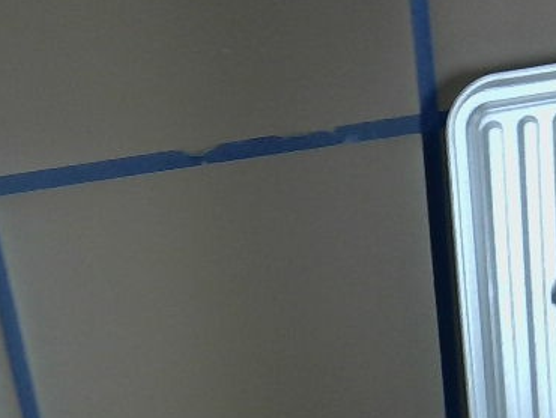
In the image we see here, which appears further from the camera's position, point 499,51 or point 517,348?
point 517,348

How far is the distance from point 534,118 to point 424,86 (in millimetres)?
64

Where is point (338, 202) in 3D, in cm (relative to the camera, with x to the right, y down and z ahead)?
(3.3, -0.4, 38.1)

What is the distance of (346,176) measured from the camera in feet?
1.242

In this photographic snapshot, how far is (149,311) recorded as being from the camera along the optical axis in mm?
384

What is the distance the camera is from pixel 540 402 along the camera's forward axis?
1.348ft

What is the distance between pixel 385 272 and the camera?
0.391 m

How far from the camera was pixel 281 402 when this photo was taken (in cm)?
40.1

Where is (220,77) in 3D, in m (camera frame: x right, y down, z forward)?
(-0.030, -0.068, 0.363)

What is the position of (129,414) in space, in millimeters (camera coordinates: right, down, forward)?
(-85, 117, 395)

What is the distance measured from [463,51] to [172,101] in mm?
156

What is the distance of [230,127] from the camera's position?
0.369 metres

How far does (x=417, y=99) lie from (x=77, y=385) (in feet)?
0.805

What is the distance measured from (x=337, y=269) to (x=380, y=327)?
4.4 centimetres

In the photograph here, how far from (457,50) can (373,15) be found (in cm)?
4.9

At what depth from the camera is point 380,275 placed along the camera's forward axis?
391mm

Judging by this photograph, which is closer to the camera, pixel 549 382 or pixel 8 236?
pixel 8 236

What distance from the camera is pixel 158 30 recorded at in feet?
1.170

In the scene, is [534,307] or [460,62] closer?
[460,62]

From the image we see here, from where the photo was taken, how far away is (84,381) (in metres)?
0.389

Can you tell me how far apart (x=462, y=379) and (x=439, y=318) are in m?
0.043
